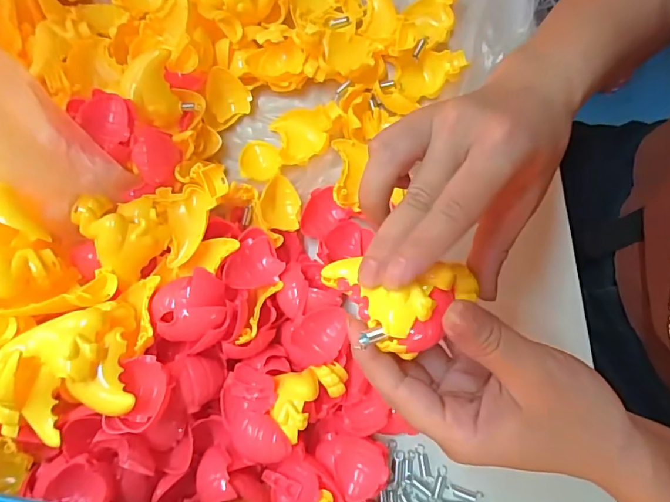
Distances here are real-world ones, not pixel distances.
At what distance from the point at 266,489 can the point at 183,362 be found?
4.31 inches

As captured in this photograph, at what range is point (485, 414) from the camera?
8.10 inches

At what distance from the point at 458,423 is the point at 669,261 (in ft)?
0.69

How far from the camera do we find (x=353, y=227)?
14.96 inches

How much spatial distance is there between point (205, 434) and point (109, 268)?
142mm

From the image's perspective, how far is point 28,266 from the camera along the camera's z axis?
11.97 inches

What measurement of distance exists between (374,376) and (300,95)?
0.963ft

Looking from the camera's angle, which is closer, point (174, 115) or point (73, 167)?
point (73, 167)

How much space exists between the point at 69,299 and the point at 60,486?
125mm

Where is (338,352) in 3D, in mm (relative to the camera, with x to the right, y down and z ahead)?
(3, 77, 344)

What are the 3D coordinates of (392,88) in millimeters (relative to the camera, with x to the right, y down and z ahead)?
(50, -141, 393)

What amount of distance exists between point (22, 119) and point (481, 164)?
0.971 ft

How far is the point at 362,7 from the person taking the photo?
425 millimetres

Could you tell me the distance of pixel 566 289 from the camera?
14.06 inches

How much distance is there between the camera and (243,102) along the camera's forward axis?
1.375ft

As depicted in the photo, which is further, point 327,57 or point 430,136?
point 327,57

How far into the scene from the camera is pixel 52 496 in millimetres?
299

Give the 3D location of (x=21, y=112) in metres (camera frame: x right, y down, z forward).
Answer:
(-0.210, -0.093, 0.303)

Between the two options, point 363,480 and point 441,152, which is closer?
point 441,152

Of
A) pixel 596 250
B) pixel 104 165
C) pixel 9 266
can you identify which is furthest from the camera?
pixel 596 250

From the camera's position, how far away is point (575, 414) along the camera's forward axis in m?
0.20

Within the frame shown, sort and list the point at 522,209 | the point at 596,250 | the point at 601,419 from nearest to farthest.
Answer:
the point at 601,419
the point at 522,209
the point at 596,250

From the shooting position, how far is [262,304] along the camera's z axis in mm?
344
